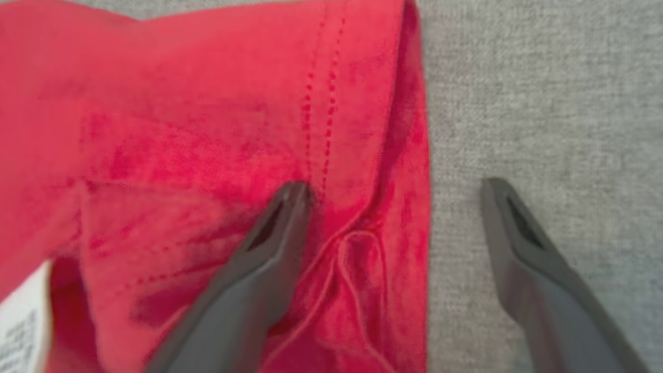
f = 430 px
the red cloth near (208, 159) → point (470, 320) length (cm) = 7.3
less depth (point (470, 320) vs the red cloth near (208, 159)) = point (470, 320)
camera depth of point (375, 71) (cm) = 9.7
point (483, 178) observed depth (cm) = 9.0
